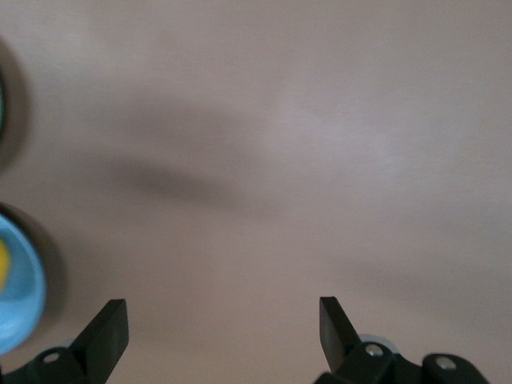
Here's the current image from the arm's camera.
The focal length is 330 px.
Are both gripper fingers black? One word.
Yes

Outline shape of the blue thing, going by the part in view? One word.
Round

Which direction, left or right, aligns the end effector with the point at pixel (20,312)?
left

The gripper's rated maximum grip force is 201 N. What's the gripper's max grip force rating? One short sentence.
The gripper is rated for a maximum grip force of 201 N.

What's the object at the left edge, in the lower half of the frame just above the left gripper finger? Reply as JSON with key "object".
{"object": "blue round dish-like item with something yellow in it"}

